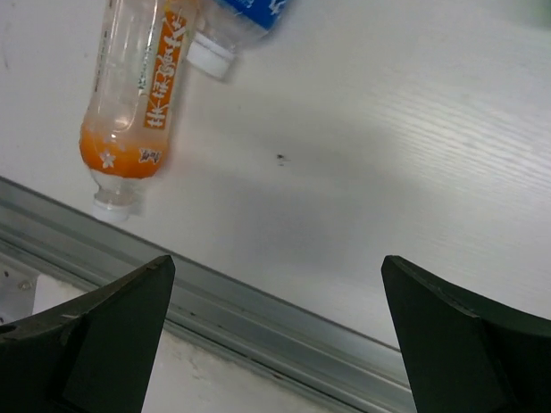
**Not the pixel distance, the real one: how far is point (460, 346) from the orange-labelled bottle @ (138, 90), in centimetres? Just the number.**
25.1

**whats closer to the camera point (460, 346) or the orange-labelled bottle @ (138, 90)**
point (460, 346)

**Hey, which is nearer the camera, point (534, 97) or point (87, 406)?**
point (87, 406)

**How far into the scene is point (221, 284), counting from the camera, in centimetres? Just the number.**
32.2

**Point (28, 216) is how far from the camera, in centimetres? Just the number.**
38.0

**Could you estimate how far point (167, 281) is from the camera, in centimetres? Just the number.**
14.3

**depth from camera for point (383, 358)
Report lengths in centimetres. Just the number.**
28.8

